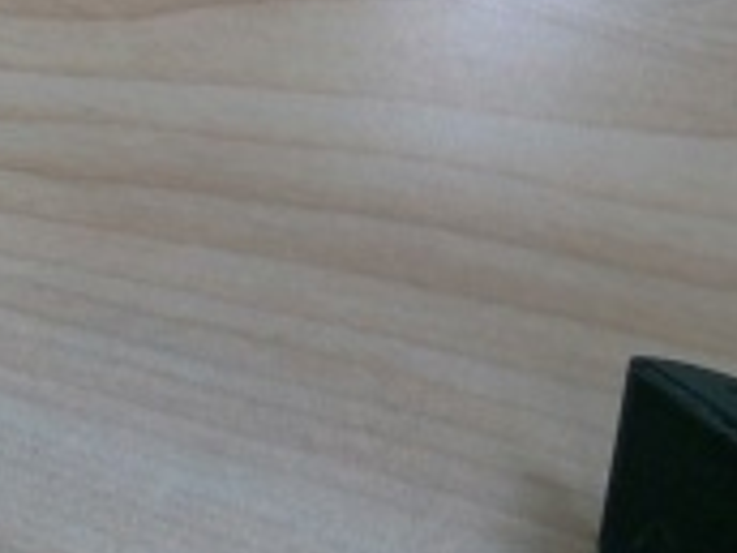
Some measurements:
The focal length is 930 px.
**Question:** Work out whether the point at <27, 516> or the point at <567, 83> is the more distant one.
**Answer:** point at <567, 83>

**Question:** Work out whether the point at <310, 19> or the point at <730, 426> is the more distant one.
**Answer:** point at <310, 19>

**Question:** Work out whether the point at <576, 482> or the point at <392, 62> is the more distant one.
**Answer:** point at <392, 62>

**Question:** camera to the point at <353, 49> distance pls
(Unit: cm)
**Answer:** 14.6

**Question:** How far does the point at <392, 62> sit from the point at <730, 426> in cm?
**Answer:** 8.2

**Question:** how far is it the point at <27, 516> to the point at <576, 482>
(Unit: cm)
**Answer:** 6.3

**Question:** Tell me how far it is between the point at <310, 19> and the point at <353, 49>. (Unit: cm)
**Answer:** 0.9

